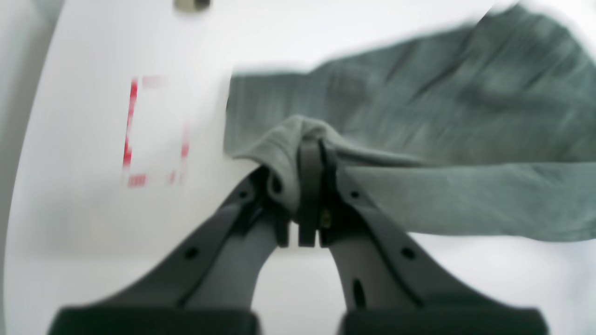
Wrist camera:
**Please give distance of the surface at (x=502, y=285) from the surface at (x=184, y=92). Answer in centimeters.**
49.2 cm

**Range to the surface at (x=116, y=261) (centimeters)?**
29.6 cm

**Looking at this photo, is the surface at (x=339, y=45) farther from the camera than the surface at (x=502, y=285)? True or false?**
true

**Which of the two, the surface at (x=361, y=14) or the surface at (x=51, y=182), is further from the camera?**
the surface at (x=361, y=14)

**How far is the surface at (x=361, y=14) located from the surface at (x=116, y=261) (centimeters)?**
52.3 cm

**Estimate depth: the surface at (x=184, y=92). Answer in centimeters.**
38.5 cm

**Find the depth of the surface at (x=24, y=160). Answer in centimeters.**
34.3 cm

